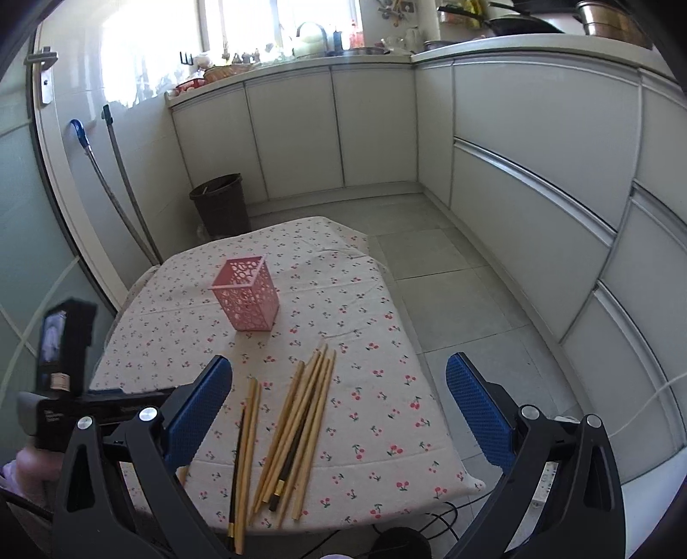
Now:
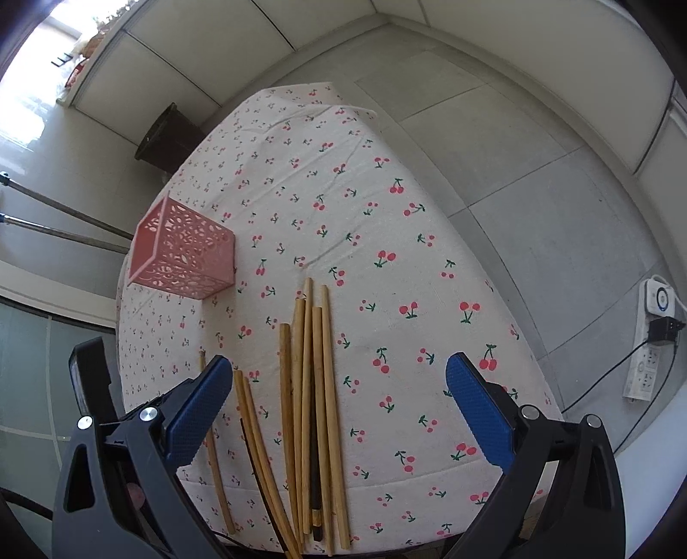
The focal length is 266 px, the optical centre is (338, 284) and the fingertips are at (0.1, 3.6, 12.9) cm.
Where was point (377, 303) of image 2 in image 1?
[362, 366]
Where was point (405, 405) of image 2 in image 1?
[364, 419]
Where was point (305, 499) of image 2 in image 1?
[277, 471]
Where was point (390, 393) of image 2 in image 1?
[357, 411]
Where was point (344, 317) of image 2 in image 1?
[340, 368]
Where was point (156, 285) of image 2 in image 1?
[225, 303]
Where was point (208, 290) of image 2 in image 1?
[250, 326]
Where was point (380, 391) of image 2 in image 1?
[352, 409]
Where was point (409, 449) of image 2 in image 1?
[362, 444]
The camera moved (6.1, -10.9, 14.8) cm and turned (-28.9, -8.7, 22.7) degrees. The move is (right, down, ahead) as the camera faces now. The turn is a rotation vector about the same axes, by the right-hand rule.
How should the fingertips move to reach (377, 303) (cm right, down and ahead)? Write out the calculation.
In image 1: (362, 366)
Lens distortion: small
Without the rotation = (362, 366) rotated by (28.9, 8.7, -22.7) degrees = (406, 208)
Shift in y = 208 - 303 = -95 px
Pixels from centre = 208 - 284 = -76 px
Depth = (focal length * move down - pixels from centre * move ahead) / shift = (266 * (-10.9) - (-76) * 14.8) / (-95) = (-2899.4 - (-1124.8)) / (-95) = -1774.6 / (-95) = 18.7 cm
Right of the camera = (x - centre x) * depth / focal length = (377 - 338) * 18.7 / 266 = 2.7 cm
Down from the camera = (y - centre y) * depth / focal length = (303 - 284) * 18.7 / 266 = 1.3 cm
Offset = (right, down, depth) - fingertips = (2.7, 1.3, 18.7) - (0.1, 3.6, 12.9) = (2.6, -2.3, 5.8) cm
Between the fingers? no
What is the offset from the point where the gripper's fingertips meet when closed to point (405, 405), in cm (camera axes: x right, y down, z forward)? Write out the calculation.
In image 1: (364, 419)
Lens distortion: large, but it has little effect on this depth
Without the rotation = (364, 419) rotated by (28.9, 8.7, -22.7) degrees = (423, 253)
Shift in y = 253 - 405 = -152 px
Pixels from centre = 253 - 284 = -31 px
Depth = (focal length * move down - pixels from centre * move ahead) / shift = (266 * (-10.9) - (-31) * 14.8) / (-152) = (-2899.4 - (-458.8)) / (-152) = -2440.6 / (-152) = 16.1 cm
Right of the camera: about 4.4 cm
Down from the camera: about 8.1 cm
Offset = (right, down, depth) - fingertips = (4.4, 8.1, 16.1) - (0.1, 3.6, 12.9) = (4.3, 4.5, 3.2) cm
Between the fingers? no
